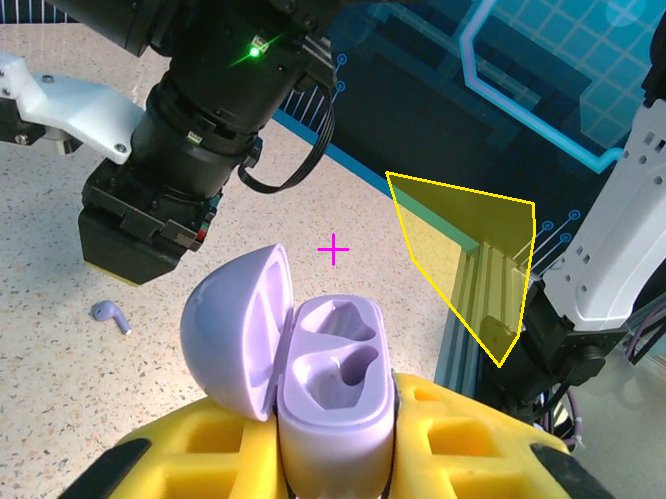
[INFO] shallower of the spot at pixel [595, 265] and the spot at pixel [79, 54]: spot at pixel [595, 265]
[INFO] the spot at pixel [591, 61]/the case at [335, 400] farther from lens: spot at pixel [591, 61]
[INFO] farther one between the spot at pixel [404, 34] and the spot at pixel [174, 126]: spot at pixel [404, 34]
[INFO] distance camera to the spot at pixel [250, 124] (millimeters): 207
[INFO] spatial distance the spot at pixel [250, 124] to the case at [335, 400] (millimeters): 167
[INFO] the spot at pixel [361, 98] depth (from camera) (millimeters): 698
